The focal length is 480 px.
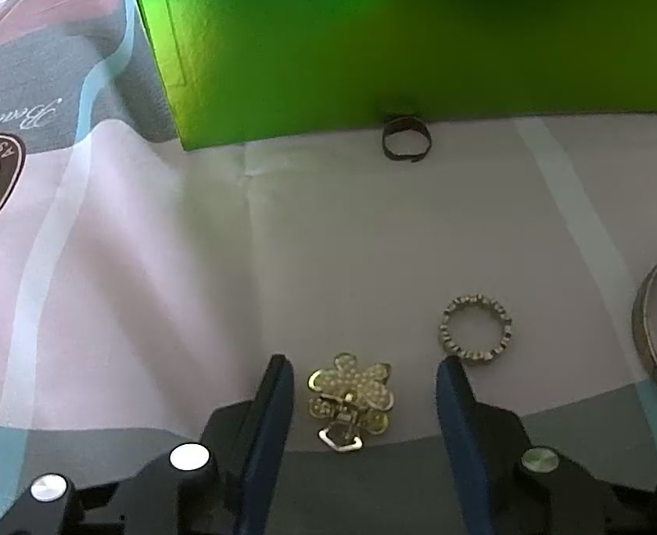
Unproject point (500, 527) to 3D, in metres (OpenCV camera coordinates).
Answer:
(0.026, 0.041, 0.064)

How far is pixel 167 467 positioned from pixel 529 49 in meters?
0.182

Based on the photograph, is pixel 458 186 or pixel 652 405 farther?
pixel 458 186

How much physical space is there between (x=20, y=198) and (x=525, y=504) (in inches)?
8.51

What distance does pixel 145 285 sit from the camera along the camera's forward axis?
0.152m

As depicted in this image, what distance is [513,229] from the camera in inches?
6.26

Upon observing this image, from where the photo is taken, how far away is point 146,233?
164 mm

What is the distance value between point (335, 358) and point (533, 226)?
8.4 cm

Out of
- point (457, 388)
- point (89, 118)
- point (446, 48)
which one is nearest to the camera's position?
point (457, 388)

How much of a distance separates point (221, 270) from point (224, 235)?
1.5 cm

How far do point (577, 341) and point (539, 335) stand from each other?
0.013 meters

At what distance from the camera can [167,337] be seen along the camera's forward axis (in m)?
0.141

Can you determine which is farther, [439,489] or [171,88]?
[171,88]

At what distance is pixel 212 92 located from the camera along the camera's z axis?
0.542 feet

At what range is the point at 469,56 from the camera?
0.538 feet

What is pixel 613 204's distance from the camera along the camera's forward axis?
0.163 meters

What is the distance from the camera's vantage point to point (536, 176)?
17.3 cm

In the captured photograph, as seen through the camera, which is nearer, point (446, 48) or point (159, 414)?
point (159, 414)

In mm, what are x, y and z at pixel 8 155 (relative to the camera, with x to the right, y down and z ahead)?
(-164, -54, 201)

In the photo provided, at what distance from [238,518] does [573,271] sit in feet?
0.428

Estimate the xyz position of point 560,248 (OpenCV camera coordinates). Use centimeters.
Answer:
(8.0, -0.6, 15.3)

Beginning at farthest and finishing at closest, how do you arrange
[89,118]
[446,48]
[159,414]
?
[89,118]
[446,48]
[159,414]

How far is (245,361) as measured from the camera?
136 millimetres
